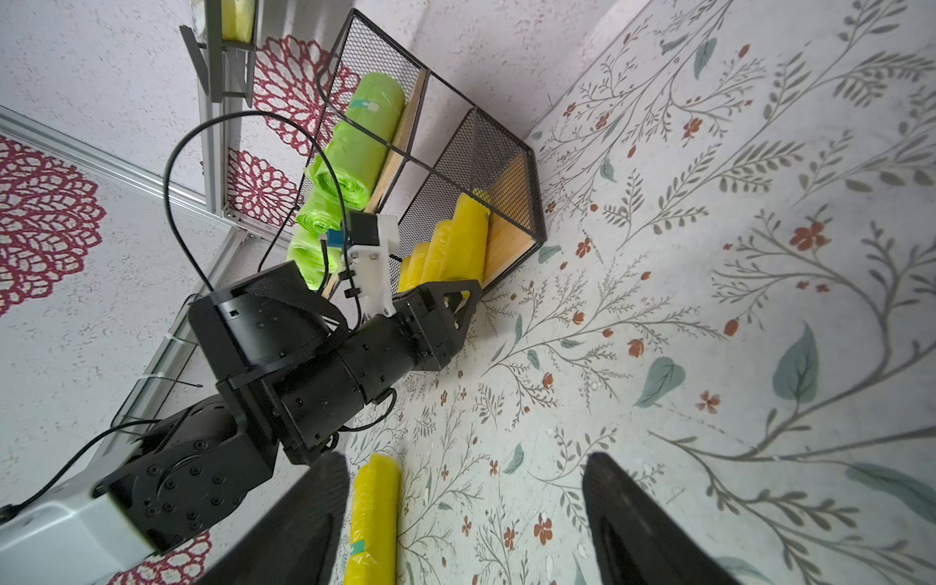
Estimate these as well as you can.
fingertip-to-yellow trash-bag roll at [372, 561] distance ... 13.2 in
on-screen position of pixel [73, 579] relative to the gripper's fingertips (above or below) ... below
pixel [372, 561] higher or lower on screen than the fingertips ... lower
